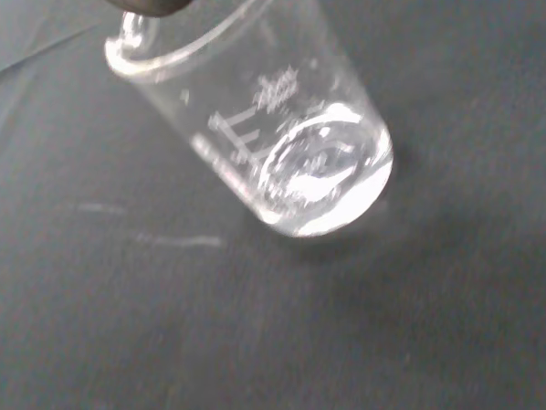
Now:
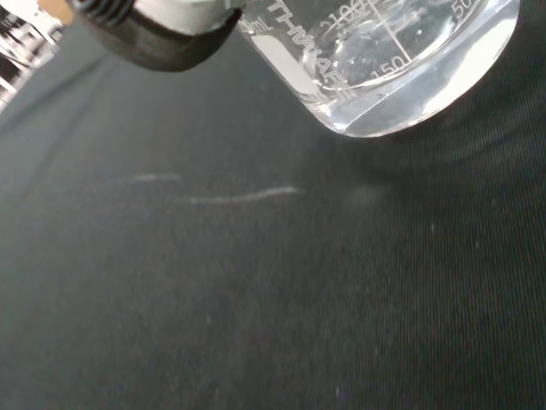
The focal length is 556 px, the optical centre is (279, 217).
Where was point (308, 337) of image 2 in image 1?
[231, 356]
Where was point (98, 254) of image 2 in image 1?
[57, 272]
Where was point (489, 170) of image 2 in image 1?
[343, 251]
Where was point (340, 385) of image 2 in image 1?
[252, 389]
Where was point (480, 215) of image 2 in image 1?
[336, 282]
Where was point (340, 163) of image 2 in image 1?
[251, 226]
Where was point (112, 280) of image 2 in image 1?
[75, 298]
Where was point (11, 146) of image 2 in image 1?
out of view
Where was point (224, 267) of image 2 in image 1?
[169, 298]
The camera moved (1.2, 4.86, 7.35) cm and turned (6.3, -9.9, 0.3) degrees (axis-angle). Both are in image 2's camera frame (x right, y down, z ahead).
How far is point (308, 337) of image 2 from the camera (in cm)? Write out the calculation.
Match in image 1: (231, 356)
Lens distortion: small
With the camera's turn undone = (231, 356) rotated by (-6.3, 9.9, -0.3) degrees = (328, 423)
Parallax in y = 423 - 337 = 86 px
Pixels from centre = 423 - 217 = 206 px
Depth = (focal length * move down - pixels from centre * move ahead) / parallax = (556 * 4.86 - 206 * 7.35) / 86 = (2702.16 - 1514.1) / 86 = 1188.06 / 86 = 13.8 cm
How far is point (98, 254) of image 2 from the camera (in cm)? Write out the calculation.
Match in image 1: (57, 272)
Lens distortion: small
With the camera's turn undone = (57, 272) rotated by (-6.3, 9.9, -0.3) degrees = (160, 331)
Parallax in y = 331 - 254 = 77 px
Pixels from centre = 331 - 217 = 114 px
Depth = (focal length * move down - pixels from centre * move ahead) / parallax = (556 * 4.86 - 114 * 7.35) / 77 = (2702.16 - 837.9) / 77 = 1864.26 / 77 = 24.2 cm
